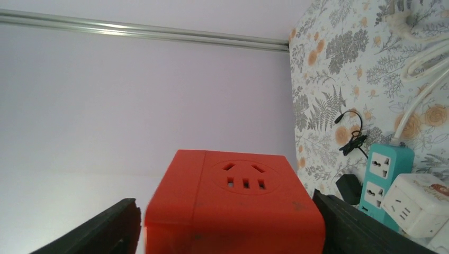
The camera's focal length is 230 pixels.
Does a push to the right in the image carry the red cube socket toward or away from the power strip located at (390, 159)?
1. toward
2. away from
1. toward
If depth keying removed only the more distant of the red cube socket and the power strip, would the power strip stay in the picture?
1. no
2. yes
1. no
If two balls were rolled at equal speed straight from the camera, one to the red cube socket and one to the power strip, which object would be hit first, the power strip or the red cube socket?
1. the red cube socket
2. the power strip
1. the red cube socket
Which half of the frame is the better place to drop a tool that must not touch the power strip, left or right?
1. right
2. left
2. left
